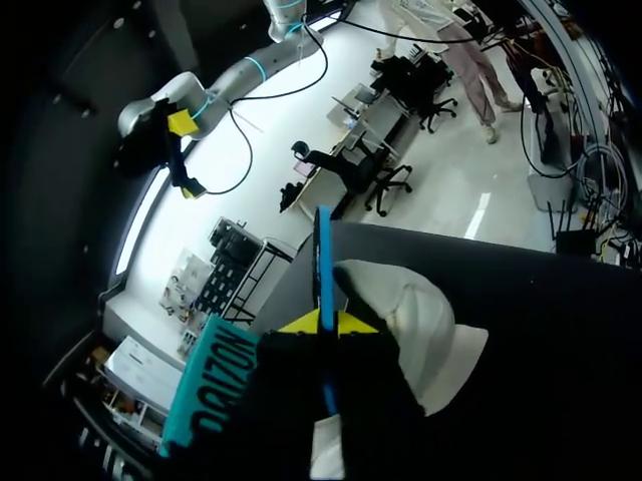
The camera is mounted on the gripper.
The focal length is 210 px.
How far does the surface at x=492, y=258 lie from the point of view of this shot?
14.8cm.

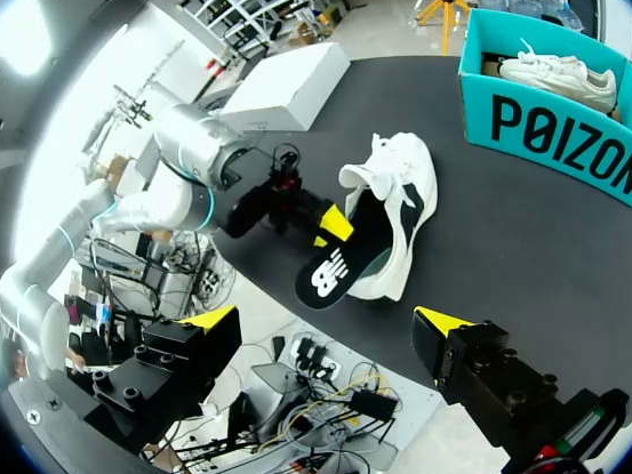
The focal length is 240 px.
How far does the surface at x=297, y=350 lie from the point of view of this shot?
107.9cm.

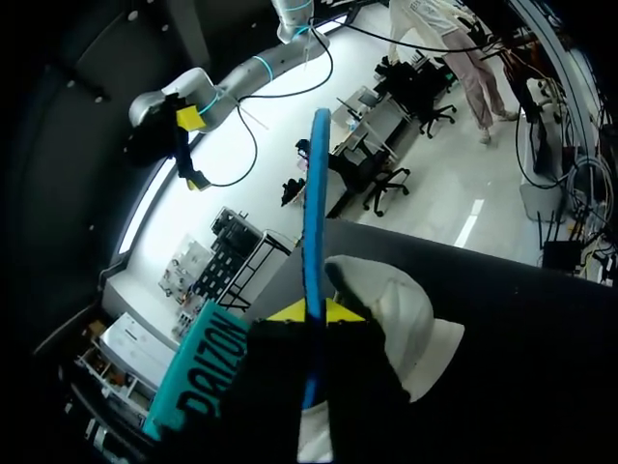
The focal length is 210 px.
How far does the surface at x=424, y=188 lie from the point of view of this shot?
165.1cm.

